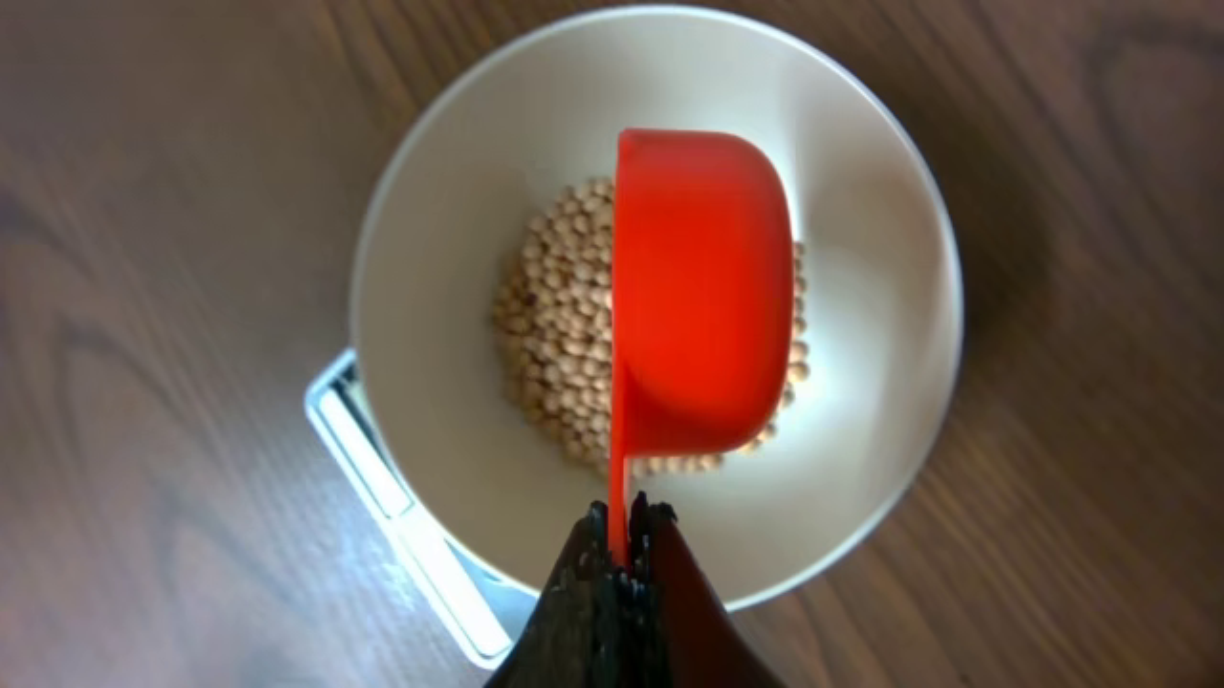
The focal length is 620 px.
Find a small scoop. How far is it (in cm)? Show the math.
Position in the image: (702, 268)
Endpoints: (615, 347), (787, 350)
Size in the image = √((787 - 615)² + (350 - 347)²) = 172 px
Real size ≈ 2.7 cm
Depth = focal length · real size / size in the image = 620 · 2.7 / 172 = 9.7 cm
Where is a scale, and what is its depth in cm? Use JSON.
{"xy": [482, 608], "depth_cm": 26.2}
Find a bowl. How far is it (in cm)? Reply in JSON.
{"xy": [664, 67], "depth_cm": 18.0}
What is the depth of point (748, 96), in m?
0.179
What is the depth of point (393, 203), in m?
0.182
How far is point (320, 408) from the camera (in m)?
0.281
